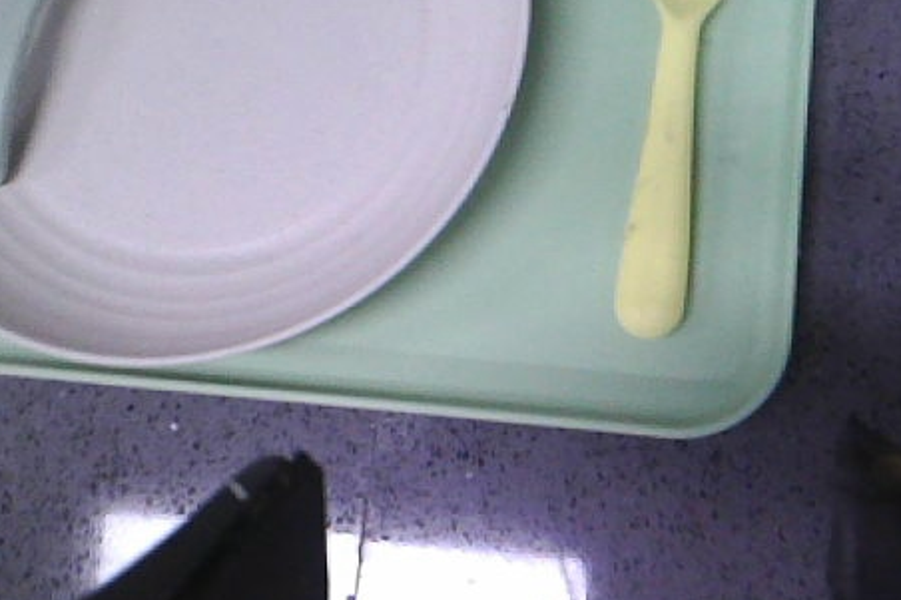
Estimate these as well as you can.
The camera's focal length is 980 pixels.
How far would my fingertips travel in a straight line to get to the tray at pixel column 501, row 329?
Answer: 19.8 centimetres.
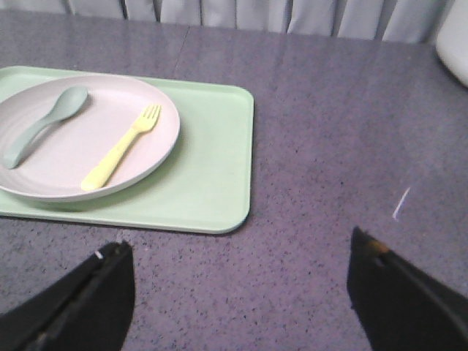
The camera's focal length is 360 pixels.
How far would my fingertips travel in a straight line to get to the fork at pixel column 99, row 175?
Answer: 31.5 centimetres.
